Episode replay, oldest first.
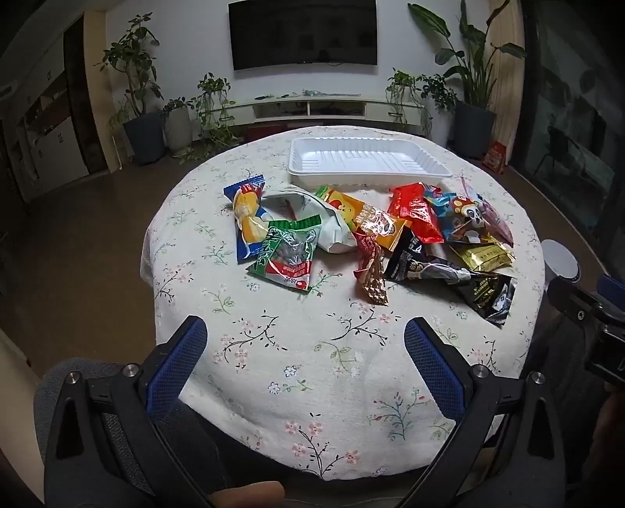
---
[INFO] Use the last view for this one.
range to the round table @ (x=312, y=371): 16.1 cm
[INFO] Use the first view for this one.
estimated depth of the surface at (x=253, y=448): 13.4 cm
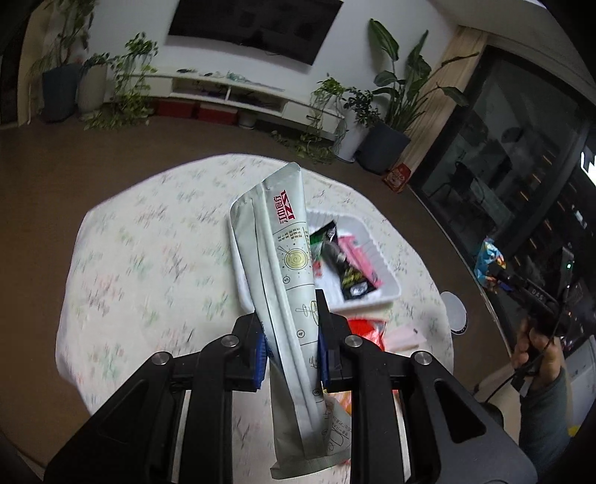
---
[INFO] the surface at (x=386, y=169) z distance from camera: 252.2 cm
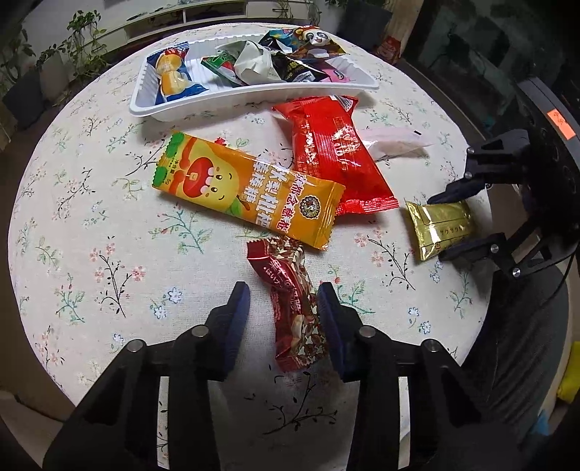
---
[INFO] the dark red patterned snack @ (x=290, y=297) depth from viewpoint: 10.3 cm
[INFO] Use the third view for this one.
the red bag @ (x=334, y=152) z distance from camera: 14.0 cm
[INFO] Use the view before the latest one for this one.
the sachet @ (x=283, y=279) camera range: 10.2 cm
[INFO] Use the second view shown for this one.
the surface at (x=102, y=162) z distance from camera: 104.3 cm
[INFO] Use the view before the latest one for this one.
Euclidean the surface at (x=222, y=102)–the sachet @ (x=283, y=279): 212.8 cm
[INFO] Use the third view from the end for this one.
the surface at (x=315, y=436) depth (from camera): 12.7 cm
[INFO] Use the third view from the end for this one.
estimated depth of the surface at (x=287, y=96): 196.8 cm
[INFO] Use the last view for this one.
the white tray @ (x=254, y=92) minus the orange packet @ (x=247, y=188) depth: 4.3 cm
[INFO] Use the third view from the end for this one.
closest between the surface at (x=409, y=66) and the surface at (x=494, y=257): The surface at (x=494, y=257)
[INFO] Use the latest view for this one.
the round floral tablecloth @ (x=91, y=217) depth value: 13.3 cm
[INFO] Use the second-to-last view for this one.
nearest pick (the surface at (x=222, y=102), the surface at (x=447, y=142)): The surface at (x=222, y=102)
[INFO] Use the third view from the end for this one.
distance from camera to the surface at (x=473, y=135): 182.1 cm
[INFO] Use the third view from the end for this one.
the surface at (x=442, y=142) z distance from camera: 208.3 cm
